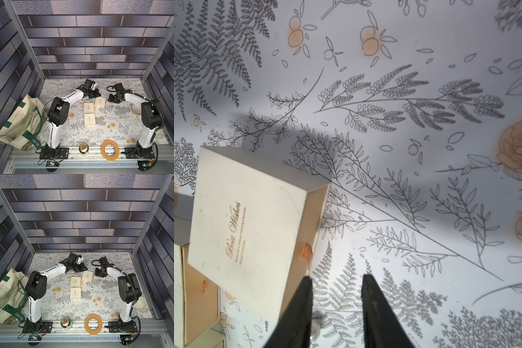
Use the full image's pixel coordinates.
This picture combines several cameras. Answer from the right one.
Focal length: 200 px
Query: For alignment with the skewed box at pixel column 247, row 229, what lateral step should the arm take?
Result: 6.0 cm left
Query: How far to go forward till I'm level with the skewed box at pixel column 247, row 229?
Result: 4.0 cm
